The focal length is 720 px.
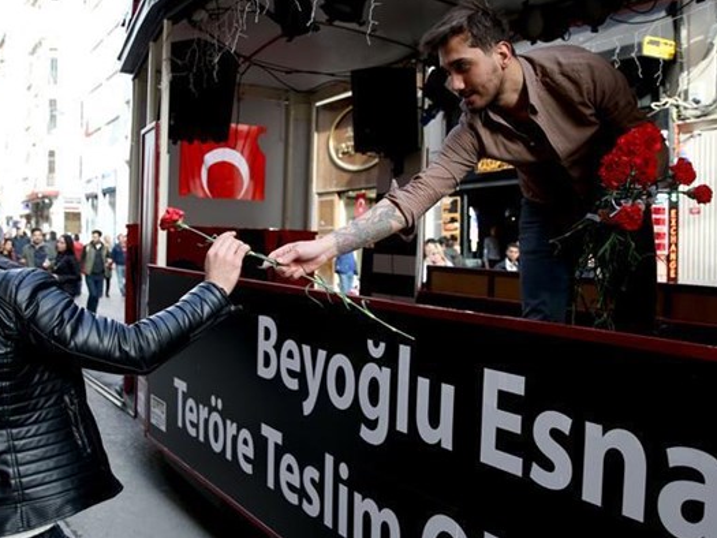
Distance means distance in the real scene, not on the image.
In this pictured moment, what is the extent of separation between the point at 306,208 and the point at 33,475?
22.8 ft

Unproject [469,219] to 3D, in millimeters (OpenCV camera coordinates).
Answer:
(2076, -938, 13557)

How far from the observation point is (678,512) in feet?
4.96

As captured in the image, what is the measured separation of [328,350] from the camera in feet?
8.92

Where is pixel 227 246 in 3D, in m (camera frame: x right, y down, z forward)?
(-0.38, -0.07, 2.06)

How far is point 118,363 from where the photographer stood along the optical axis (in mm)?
1771

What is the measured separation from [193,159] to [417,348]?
6.01 m

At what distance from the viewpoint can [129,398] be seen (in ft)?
21.8

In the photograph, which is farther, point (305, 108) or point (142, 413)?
point (305, 108)

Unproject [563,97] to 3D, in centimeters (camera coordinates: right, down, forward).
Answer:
(68, -57, 240)

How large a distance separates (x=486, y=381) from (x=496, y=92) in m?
1.01

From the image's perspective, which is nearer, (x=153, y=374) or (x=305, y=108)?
(x=153, y=374)

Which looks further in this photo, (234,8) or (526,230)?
(234,8)

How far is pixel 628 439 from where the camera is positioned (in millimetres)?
1602

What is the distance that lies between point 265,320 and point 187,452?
4.39 feet

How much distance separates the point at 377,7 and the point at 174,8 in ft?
5.57

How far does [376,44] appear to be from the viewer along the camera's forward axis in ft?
21.9

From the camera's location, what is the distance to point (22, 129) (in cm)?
5920

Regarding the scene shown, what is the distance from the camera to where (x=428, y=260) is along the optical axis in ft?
33.2

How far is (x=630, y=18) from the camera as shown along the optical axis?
8823mm

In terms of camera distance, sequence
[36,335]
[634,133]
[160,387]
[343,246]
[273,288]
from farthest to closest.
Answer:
1. [160,387]
2. [273,288]
3. [343,246]
4. [634,133]
5. [36,335]

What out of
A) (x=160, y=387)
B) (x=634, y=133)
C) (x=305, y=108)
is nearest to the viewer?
(x=634, y=133)

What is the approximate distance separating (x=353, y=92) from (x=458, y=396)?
5.31 metres
